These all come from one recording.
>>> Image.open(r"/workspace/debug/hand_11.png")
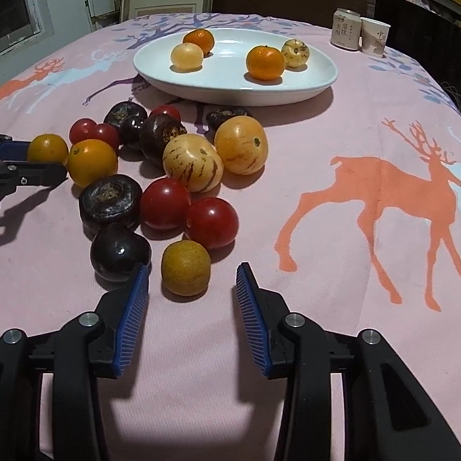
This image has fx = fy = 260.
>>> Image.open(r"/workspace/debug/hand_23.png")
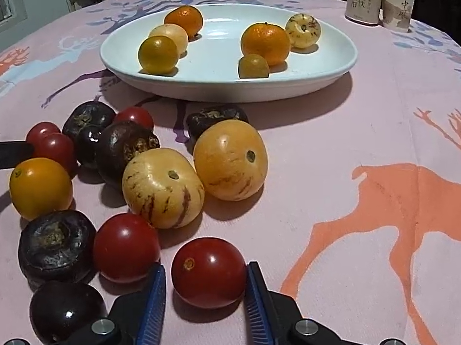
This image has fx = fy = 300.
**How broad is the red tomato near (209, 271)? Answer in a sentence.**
I'd estimate 2.9 centimetres.

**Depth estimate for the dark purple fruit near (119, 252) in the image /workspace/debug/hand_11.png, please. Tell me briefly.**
About 12.8 centimetres.

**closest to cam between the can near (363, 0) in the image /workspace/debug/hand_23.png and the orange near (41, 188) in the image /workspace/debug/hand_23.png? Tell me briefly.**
The orange.

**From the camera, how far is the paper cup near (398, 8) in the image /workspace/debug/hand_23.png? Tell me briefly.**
Somewhere near 37.5 centimetres.

